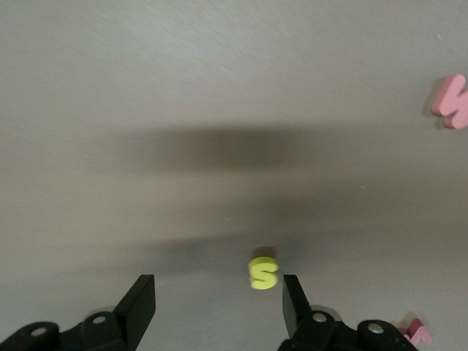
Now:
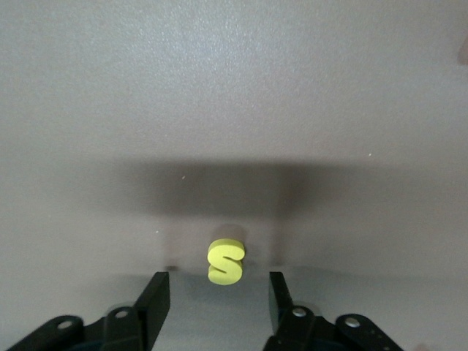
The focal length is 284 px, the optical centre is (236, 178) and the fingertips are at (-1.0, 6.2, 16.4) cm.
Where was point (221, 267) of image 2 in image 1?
[260, 277]
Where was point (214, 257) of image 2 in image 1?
[255, 271]
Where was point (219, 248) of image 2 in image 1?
[259, 265]
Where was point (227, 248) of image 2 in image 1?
[264, 265]
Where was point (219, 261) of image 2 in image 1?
[258, 274]
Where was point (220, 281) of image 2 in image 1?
[258, 287]
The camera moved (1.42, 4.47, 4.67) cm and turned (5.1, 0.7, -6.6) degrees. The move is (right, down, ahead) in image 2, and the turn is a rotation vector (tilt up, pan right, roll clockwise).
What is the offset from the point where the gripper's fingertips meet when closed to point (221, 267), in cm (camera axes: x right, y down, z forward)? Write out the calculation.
In image 1: (260, 277)
Lens distortion: small
Corrected for the turn = (260, 277) rotated by (-5.1, -0.7, 6.6) degrees = (244, 308)
Disparity in y = 308 - 267 = 41 px
Pixels from centre = 308 - 178 = 130 px
Depth = (focal length * move down - pixels from centre * move ahead) / disparity = (284 * 4.47 - 130 * 4.67) / 41 = (1269.48 - 607.1) / 41 = 662.38 / 41 = 16.2 cm
Right of the camera = (x - centre x) * depth / focal length = (221 - 236) * 16.2 / 284 = -0.9 cm
Down from the camera = (y - centre y) * depth / focal length = (267 - 178) * 16.2 / 284 = 5.1 cm
From the fingertips = (right, down, depth) - fingertips = (-0.9, 5.1, 16.2) - (-1.0, 6.2, 16.4) = (0.1, -1.1, -0.2) cm
If I closed now, would that point be between the fingertips? maybe
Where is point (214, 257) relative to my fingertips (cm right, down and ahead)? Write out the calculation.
In image 1: (255, 271)
Lens distortion: small
Corrected for the turn = (255, 271) rotated by (-5.1, -0.7, 6.6) degrees = (239, 301)
Disparity in y = 301 - 257 = 44 px
Pixels from centre = 301 - 178 = 123 px
Depth = (focal length * move down - pixels from centre * move ahead) / disparity = (284 * 4.47 - 123 * 4.67) / 44 = (1269.48 - 574.41) / 44 = 695.07 / 44 = 15.8 cm
Right of the camera = (x - centre x) * depth / focal length = (214 - 236) * 15.8 / 284 = -1.2 cm
Down from the camera = (y - centre y) * depth / focal length = (257 - 178) * 15.8 / 284 = 4.4 cm
From the fingertips = (right, down, depth) - fingertips = (-1.2, 4.4, 15.8) - (-1.0, 6.2, 16.4) = (-0.2, -1.8, -0.6) cm
If I closed now, would that point be between the fingertips? no
